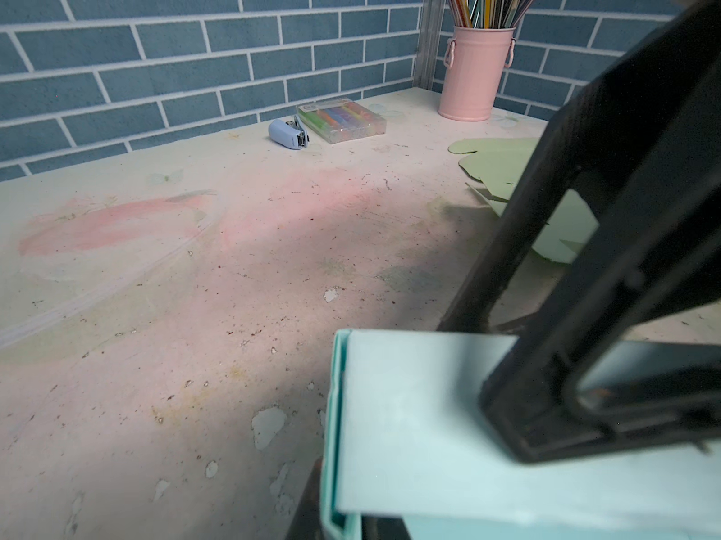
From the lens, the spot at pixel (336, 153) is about 0.446 m away.
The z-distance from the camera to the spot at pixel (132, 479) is 0.136 m.
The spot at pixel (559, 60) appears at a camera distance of 0.590 m.
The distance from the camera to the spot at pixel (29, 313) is 0.212 m.
